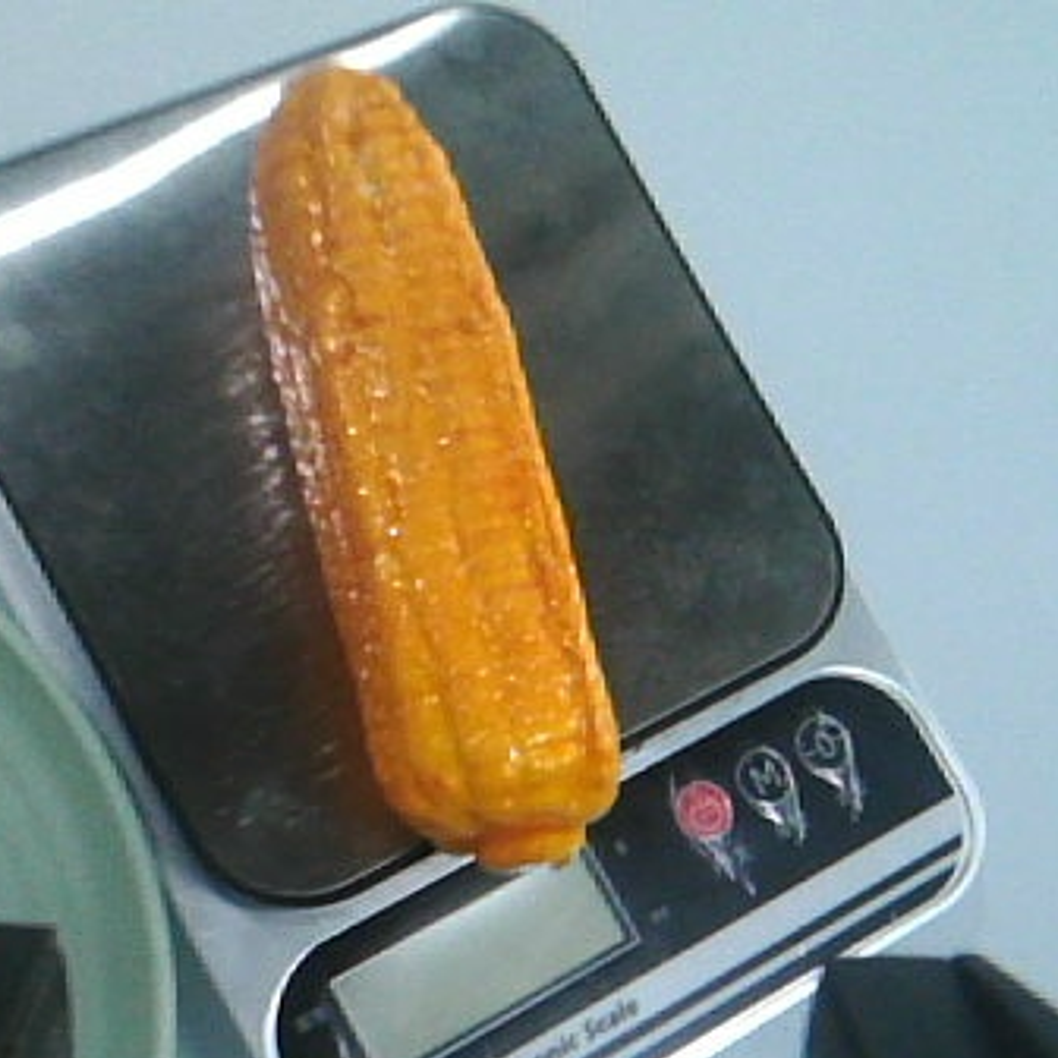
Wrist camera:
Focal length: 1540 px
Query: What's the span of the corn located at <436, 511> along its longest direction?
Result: Roughly 5.2 in at its longest.
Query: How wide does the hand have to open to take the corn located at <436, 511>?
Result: Around 1.6 in across.
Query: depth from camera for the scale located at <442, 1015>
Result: Around 10.6 in.
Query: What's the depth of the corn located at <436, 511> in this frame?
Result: 9.3 in, roughly.
